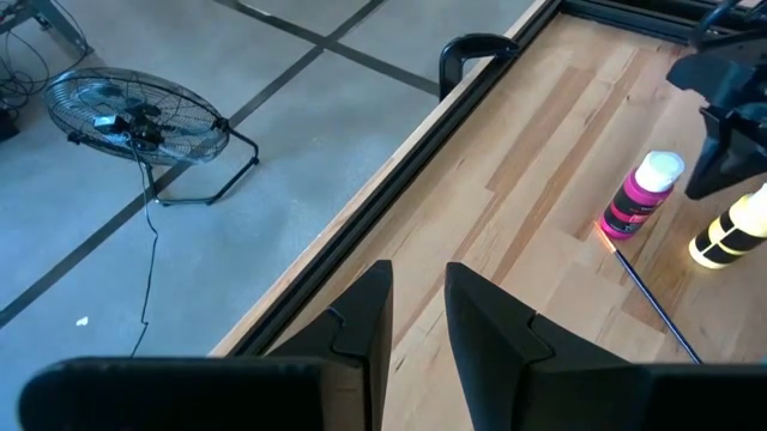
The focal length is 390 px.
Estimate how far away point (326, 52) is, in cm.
200.1
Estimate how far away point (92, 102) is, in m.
1.19
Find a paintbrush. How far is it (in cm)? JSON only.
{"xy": [605, 240], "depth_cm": 37.2}
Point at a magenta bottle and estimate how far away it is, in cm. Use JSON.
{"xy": [645, 189], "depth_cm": 30.9}
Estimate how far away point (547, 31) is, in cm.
54.0
